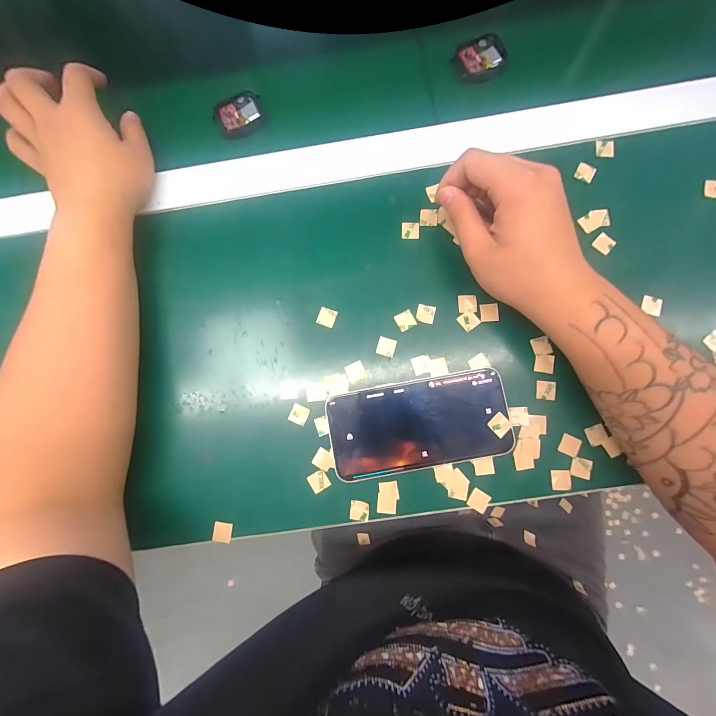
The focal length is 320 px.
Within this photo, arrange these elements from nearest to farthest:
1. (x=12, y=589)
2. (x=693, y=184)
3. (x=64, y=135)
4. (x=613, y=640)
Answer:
(x=12, y=589)
(x=64, y=135)
(x=693, y=184)
(x=613, y=640)

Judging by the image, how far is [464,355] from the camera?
0.276m

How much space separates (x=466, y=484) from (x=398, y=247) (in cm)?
20.9

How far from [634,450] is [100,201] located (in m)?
0.447

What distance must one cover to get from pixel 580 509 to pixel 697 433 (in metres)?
0.309

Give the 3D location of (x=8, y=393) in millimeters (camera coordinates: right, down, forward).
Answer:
(-235, 24, 218)

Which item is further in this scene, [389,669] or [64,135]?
[64,135]

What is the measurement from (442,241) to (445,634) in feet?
0.976

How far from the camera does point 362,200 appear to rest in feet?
0.964

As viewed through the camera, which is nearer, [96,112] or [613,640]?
[96,112]

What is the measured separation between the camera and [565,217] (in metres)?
0.222

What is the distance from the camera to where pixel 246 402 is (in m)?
0.282

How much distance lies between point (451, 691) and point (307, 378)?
22.2 centimetres

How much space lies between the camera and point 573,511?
0.442 m

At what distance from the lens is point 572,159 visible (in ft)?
0.964

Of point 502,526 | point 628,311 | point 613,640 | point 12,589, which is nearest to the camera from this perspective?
point 12,589

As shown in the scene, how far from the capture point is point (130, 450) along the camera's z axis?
0.883 feet

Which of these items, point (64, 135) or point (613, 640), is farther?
point (613, 640)

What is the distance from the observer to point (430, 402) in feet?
0.866

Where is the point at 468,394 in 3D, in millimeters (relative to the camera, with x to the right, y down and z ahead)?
(90, 29, 264)

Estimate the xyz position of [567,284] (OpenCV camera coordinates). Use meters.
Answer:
(0.139, -0.049, 0.215)

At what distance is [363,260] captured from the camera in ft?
0.949

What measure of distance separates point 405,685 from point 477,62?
487 mm
